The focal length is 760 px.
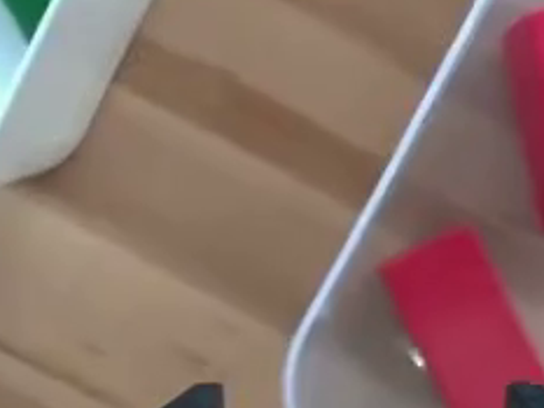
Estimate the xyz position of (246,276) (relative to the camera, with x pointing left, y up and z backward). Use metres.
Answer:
(0.008, -0.023, -0.239)

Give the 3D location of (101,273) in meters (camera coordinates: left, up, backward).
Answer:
(0.053, -0.022, -0.239)

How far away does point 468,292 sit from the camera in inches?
8.61

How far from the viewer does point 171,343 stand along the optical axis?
0.24 metres

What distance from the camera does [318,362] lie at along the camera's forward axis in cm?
23.8

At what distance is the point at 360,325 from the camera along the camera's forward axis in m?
0.24

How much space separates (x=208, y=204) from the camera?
239mm

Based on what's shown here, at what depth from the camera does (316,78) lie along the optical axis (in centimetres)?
23.8

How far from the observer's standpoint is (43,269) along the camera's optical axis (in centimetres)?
23.9

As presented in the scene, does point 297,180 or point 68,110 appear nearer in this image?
point 68,110

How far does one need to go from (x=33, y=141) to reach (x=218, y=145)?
0.07m

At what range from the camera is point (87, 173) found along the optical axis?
23.9cm

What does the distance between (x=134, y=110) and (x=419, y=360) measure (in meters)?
0.12

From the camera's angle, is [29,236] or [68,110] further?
[29,236]

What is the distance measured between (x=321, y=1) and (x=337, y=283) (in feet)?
0.28

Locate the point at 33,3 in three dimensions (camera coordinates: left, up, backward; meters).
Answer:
(0.067, 0.056, -0.224)

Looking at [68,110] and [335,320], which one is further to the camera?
[335,320]

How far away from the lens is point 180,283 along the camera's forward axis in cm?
23.9

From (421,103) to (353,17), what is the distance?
0.110 ft

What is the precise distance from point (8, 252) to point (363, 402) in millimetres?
122
